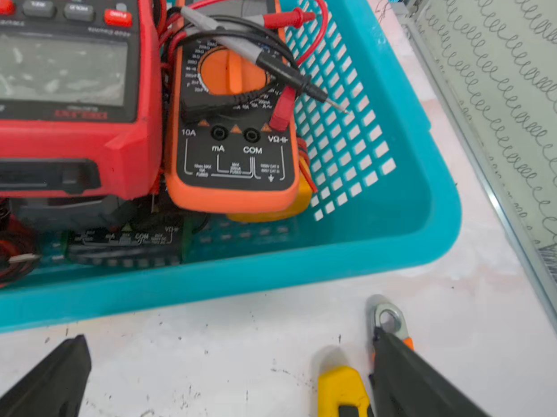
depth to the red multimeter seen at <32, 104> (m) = 0.08
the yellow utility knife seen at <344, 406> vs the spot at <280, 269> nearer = spot at <280, 269>
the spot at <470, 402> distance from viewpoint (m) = 0.07
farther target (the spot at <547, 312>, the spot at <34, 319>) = spot at <547, 312>
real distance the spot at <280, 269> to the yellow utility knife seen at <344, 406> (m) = 0.11
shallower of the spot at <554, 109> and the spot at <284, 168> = spot at <284, 168>
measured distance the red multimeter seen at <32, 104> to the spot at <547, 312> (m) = 0.37
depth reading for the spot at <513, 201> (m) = 0.37
